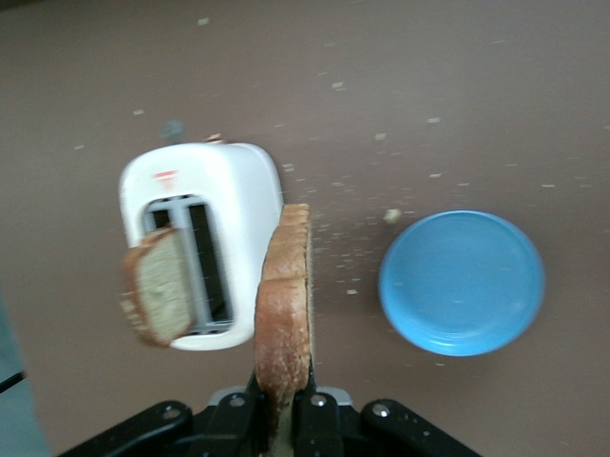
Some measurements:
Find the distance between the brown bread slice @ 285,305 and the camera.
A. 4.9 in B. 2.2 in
A
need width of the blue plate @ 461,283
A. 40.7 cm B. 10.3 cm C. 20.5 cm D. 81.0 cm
C
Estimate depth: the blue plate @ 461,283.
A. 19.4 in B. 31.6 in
A
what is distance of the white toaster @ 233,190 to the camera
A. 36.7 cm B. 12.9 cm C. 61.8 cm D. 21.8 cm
A
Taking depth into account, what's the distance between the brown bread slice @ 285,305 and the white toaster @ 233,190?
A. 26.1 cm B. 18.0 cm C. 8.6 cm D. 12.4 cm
A
